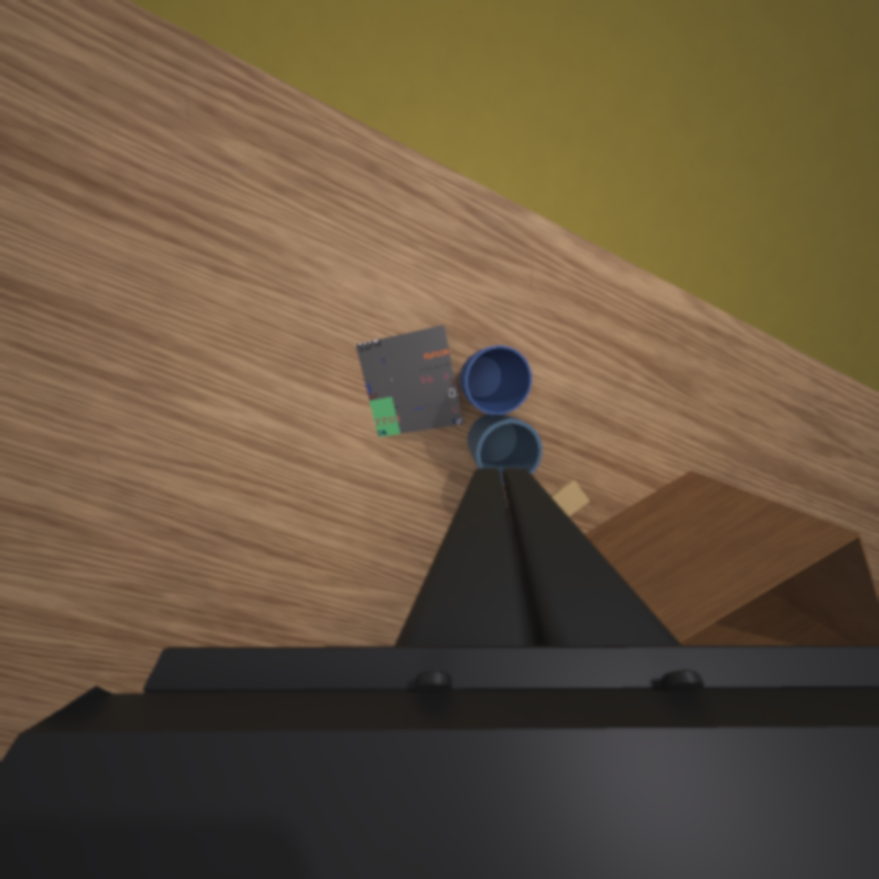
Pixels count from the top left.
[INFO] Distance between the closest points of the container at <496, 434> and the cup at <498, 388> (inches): 0.3
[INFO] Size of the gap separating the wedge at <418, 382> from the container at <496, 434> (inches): 0.5
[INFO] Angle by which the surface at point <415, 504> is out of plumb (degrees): 90
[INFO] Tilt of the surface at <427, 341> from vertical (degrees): 72
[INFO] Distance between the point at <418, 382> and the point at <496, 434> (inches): 3.9
